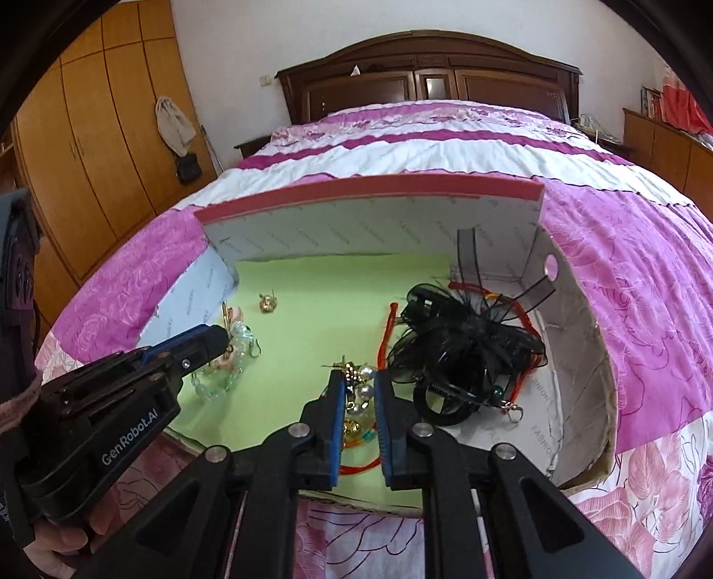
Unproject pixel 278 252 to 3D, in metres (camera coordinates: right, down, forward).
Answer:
(-0.067, -0.048, 0.222)

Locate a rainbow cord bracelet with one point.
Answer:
[367, 436]

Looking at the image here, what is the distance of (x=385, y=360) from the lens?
0.518ft

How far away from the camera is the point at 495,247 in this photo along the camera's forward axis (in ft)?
0.55

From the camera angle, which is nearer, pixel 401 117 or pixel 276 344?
pixel 276 344

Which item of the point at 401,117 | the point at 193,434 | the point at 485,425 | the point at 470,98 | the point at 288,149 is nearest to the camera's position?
the point at 485,425

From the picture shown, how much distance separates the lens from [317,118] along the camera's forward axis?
1445 millimetres

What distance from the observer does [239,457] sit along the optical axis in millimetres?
66

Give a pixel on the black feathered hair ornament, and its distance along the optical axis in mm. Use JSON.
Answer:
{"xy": [468, 352], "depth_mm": 115}

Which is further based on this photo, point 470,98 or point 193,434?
point 470,98

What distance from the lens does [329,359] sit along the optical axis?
0.558 feet

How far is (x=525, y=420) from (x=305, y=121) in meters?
1.91

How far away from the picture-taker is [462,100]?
1174 mm

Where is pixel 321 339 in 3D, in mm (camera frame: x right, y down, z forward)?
(-24, 20, 183)

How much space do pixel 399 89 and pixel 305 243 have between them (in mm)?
1667

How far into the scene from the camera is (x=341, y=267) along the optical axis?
21.3cm

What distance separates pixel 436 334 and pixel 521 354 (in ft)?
0.15

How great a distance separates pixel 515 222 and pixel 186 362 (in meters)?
0.21

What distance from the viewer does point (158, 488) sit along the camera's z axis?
0.11 m
